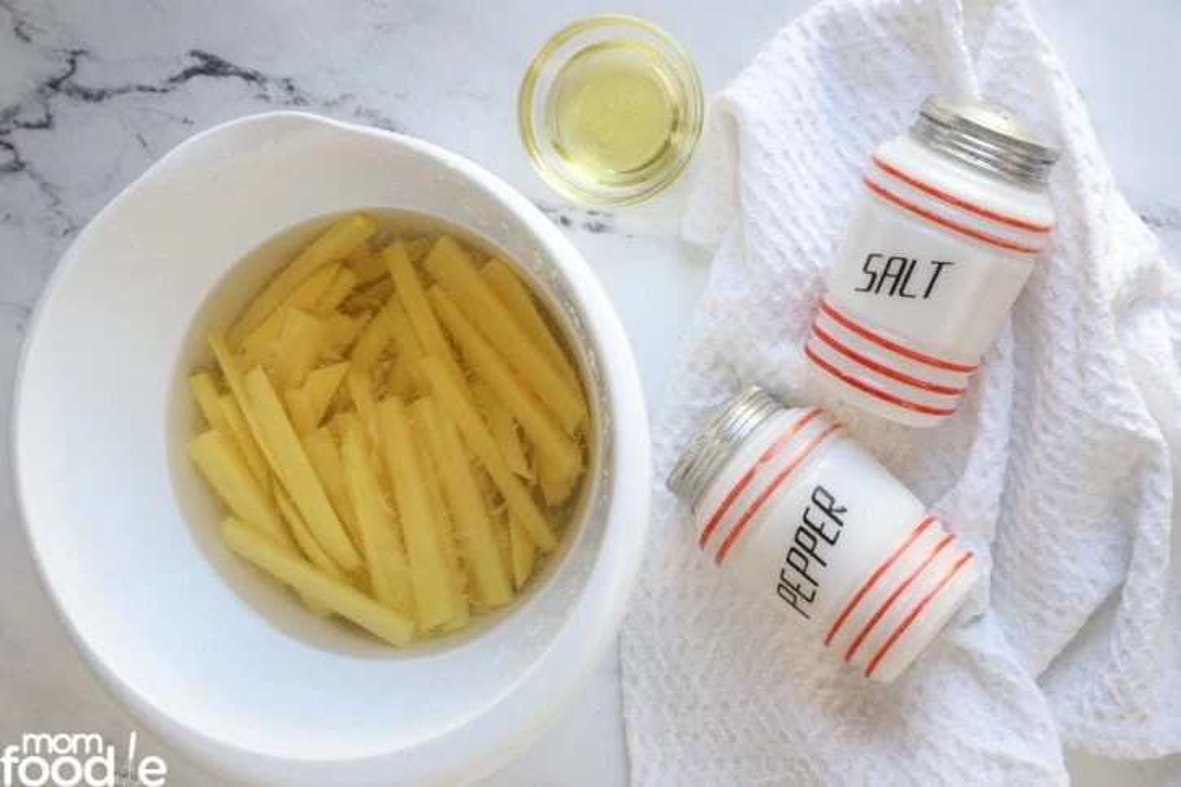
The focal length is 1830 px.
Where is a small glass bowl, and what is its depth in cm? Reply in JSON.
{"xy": [549, 106], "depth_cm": 71.6}
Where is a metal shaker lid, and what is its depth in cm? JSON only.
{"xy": [986, 139], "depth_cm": 61.9}
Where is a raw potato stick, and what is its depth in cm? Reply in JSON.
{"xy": [416, 518], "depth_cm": 66.1}
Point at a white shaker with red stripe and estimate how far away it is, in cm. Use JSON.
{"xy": [932, 261], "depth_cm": 62.4}
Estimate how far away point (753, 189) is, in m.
0.677
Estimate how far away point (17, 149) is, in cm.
72.2
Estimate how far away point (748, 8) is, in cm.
70.4
